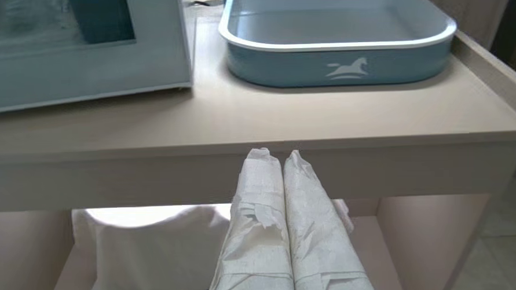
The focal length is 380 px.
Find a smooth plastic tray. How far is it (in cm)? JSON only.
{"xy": [312, 35], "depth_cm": 67.6}
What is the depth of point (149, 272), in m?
0.751
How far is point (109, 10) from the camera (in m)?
0.451
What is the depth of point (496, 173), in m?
0.484
